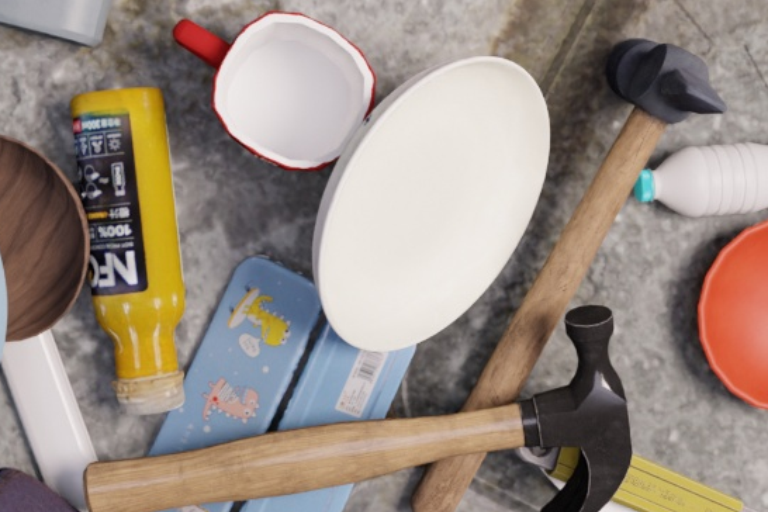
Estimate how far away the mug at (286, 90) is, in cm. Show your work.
Edge pixels: (173, 30), (372, 107)
Actual span ≈ 12.1 cm
Span in the image = √((372 - 173)² + (107 - 30)²) = 213 px
Focal length ≈ 1290 px
Distance = focal length · actual span / span in the image = 1290 · 12.1 / 213 = 73.3 cm
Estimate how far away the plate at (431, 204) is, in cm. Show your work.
Edge pixels: (516, 63), (342, 340)
Actual span ≈ 18.6 cm
Span in the image = √((516 - 342)² + (340 - 63)²) = 327 px
Distance = focal length · actual span / span in the image = 1290 · 18.6 / 327 = 73.4 cm
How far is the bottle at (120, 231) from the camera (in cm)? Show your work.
Edge pixels: (115, 88), (150, 414)
Actual span ≈ 19.0 cm
Span in the image = √((150 - 115)² + (414 - 88)²) = 328 px
Distance = focal length · actual span / span in the image = 1290 · 19.0 / 328 = 74.7 cm
